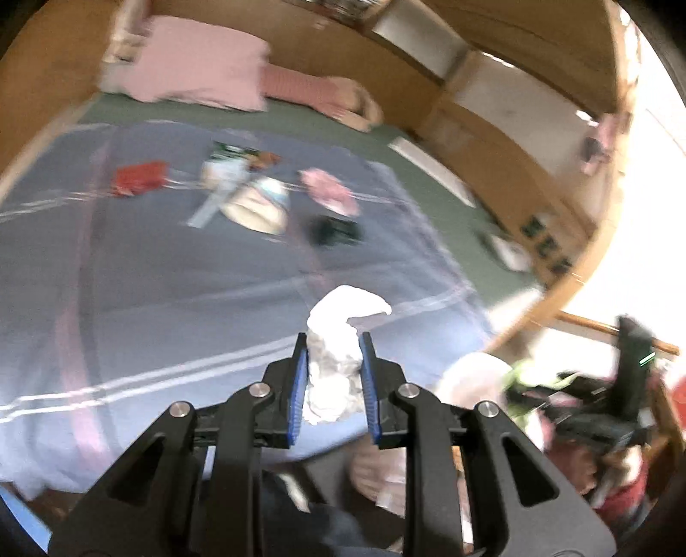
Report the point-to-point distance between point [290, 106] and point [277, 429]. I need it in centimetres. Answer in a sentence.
It's about 113.8 centimeters.
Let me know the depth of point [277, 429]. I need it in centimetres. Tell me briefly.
Looks like 6.3 centimeters.
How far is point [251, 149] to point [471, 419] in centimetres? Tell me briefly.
53.5 centimeters
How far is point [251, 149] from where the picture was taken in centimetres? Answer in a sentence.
It's about 46.3 centimeters away.
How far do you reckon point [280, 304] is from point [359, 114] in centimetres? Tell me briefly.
Looks like 111.0 centimeters.
